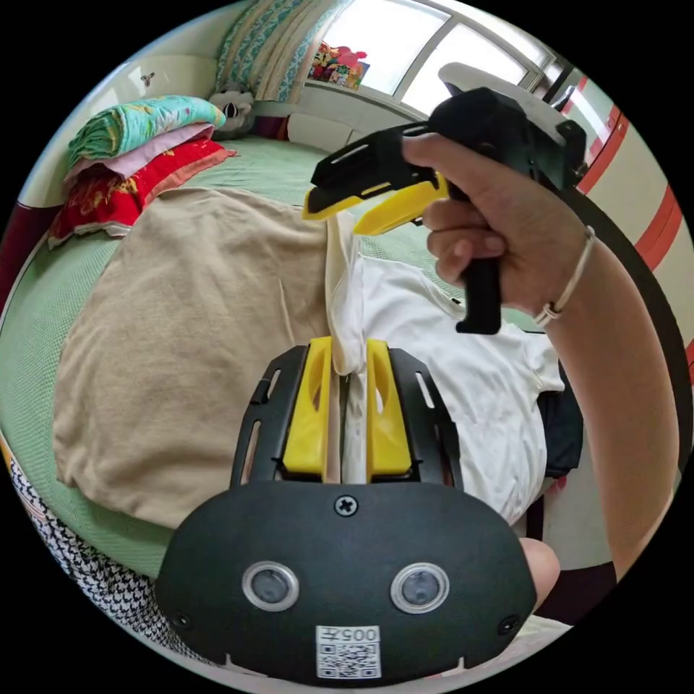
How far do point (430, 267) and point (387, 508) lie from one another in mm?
594

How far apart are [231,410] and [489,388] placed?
459mm

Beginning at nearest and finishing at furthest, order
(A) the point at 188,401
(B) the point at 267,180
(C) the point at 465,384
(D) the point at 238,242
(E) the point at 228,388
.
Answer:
(A) the point at 188,401 < (E) the point at 228,388 < (D) the point at 238,242 < (C) the point at 465,384 < (B) the point at 267,180

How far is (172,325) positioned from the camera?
5.15 inches

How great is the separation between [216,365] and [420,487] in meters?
0.171

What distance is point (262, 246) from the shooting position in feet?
0.638

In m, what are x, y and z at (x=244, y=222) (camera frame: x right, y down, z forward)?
(-0.124, -0.152, 0.189)

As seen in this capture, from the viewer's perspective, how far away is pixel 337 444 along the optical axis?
7.73 inches

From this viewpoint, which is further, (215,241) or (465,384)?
(465,384)

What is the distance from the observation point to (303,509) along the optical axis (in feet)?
0.150

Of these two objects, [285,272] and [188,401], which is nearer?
[188,401]

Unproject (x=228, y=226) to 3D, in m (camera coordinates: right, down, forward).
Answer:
(-0.138, -0.141, 0.177)

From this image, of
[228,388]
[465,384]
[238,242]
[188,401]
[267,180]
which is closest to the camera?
[188,401]

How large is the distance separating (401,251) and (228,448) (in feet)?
1.822

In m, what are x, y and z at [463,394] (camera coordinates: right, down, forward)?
(0.209, 0.076, 0.344)

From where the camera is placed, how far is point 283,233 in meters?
0.206

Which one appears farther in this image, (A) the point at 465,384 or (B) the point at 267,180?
(B) the point at 267,180

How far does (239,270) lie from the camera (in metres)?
0.178

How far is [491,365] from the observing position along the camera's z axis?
408mm

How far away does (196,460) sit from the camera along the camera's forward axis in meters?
0.123

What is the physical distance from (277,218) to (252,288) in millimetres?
106

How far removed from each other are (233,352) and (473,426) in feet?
1.273

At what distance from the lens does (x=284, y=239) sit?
0.206 metres
